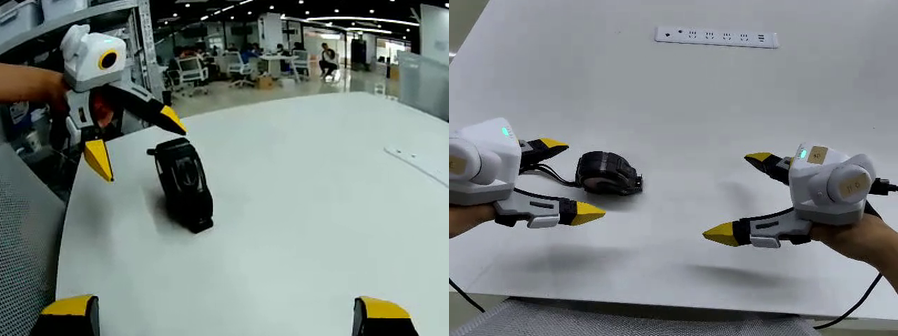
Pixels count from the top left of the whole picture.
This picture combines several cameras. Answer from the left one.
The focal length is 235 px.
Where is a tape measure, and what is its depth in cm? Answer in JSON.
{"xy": [183, 184], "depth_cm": 24.5}
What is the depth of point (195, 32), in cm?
498.2
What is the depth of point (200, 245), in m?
0.238
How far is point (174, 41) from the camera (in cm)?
490.6
